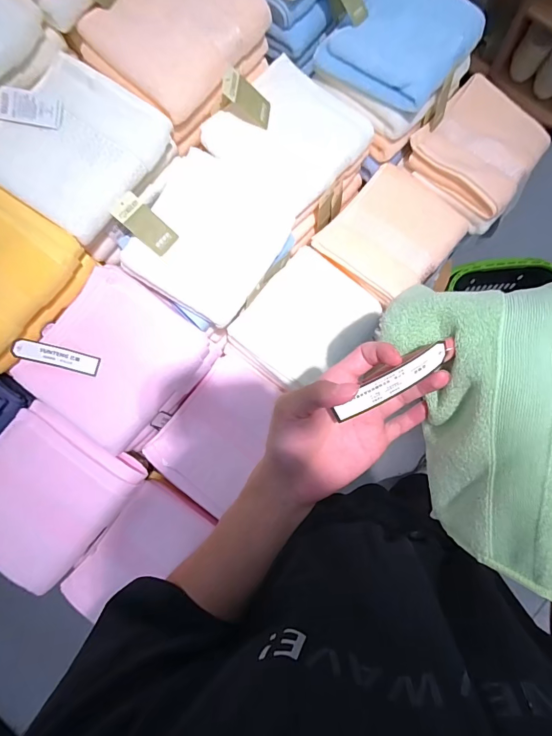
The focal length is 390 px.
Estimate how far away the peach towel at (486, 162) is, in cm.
59.4
